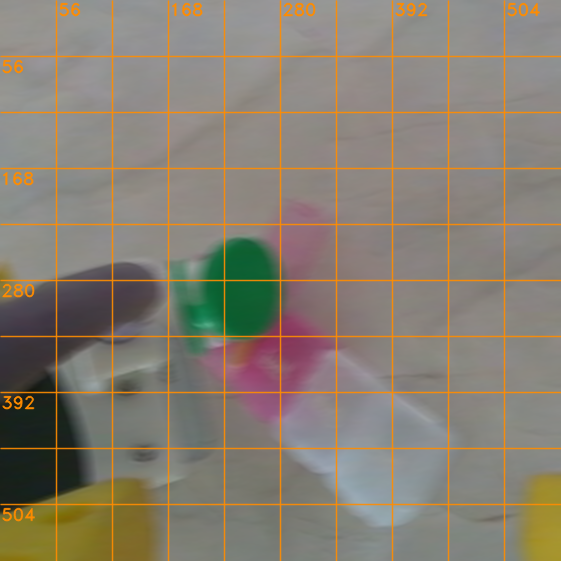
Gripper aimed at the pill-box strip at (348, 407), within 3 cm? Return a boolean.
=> False
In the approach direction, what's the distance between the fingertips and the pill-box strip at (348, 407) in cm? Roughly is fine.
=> 12 cm
